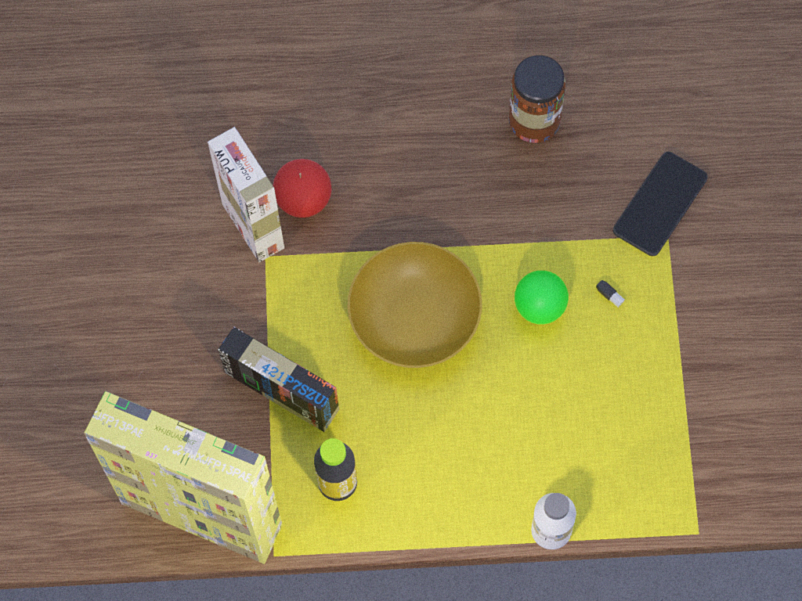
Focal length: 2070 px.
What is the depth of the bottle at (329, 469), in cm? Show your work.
Real span ≈ 4.7 cm
Edge pixels: (316, 472), (355, 466)
Span in pixels = √((355 − 316)² + (472 − 466)²) = 39 px
Distance from the camera = focal length × real span / span in pixels = 2070 × 4.7 / 39 = 249.5 cm
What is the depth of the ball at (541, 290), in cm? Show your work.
Real span ≈ 6.9 cm
Edge pixels: (541, 270), (541, 324)
Span in pixels = 324 − 270 = 54 px
Distance from the camera = focal length × real span / span in pixels = 2070 × 6.9 / 54 = 264.5 cm
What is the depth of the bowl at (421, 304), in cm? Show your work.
Real span ≈ 17.0 cm
Edge pixels: (348, 304), (481, 304)
Span in pixels = 481 − 348 = 133 px
Distance from the camera = focal length × real span / span in pixels = 2070 × 17.0 / 133 = 264.6 cm
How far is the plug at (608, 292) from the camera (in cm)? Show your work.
Real span ≈ 3.9 cm
Edge pixels: (598, 282), (620, 304)
Span in pixels = √((620 − 598)² + (304 − 282)²) = 31 px
Distance from the camera = focal length × real span / span in pixels = 2070 × 3.9 / 31 = 260.4 cm
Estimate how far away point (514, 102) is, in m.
2.68
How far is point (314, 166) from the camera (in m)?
2.68
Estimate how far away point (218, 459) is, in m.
2.29
